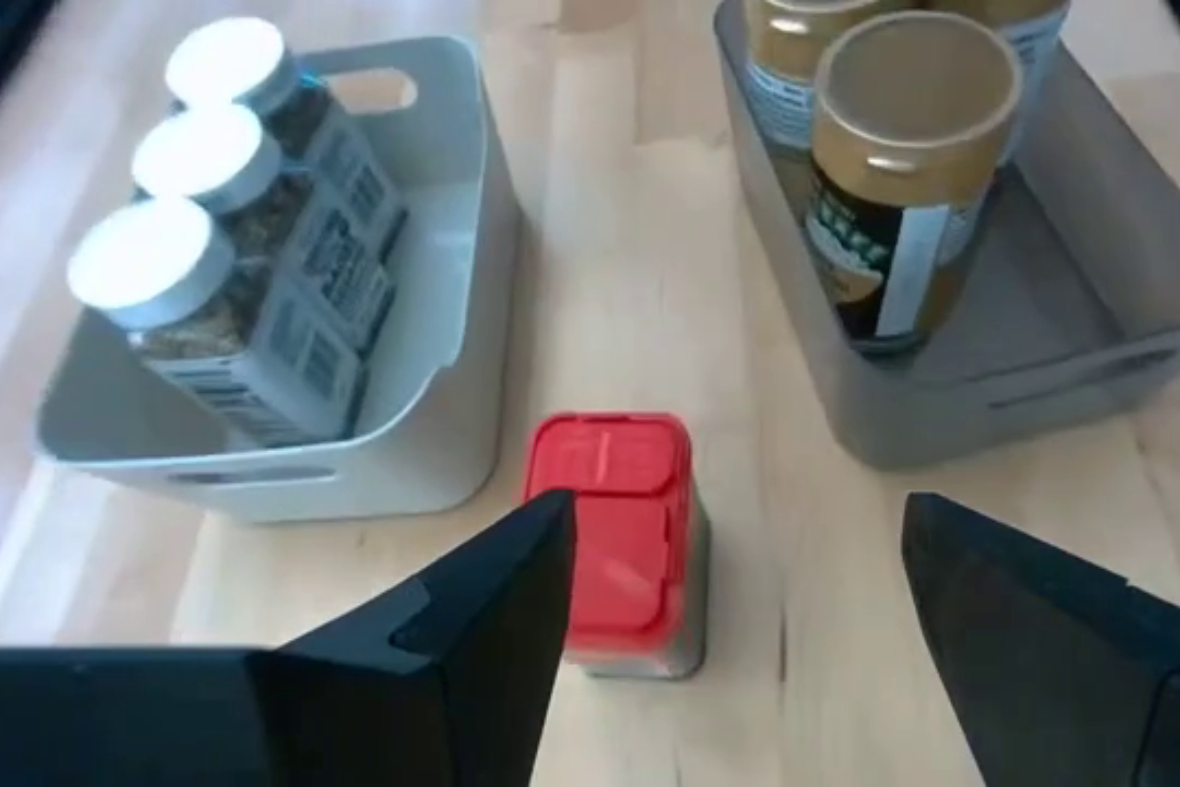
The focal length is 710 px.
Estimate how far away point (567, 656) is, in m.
0.187
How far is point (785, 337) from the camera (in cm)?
30.8
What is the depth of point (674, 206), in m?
0.351
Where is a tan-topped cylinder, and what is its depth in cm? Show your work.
Position in the image: (921, 68)
Endpoints: (810, 146), (979, 200)
Size in the image = sqrt((979 - 810)**2 + (200 - 146)**2) = 177 px
Physical size ~ 5.3 cm
Distance from the camera = focal length * physical size / size in the image = 710 * 5.3 / 177 = 21.3 cm
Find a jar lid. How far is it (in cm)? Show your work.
Position in the image: (154, 254)
Endpoints: (103, 311), (205, 209)
Size in the image = sqrt((205 - 103)**2 + (311 - 209)**2) = 144 px
Physical size ~ 4.3 cm
Distance from the camera = focal length * physical size / size in the image = 710 * 4.3 / 144 = 21.2 cm
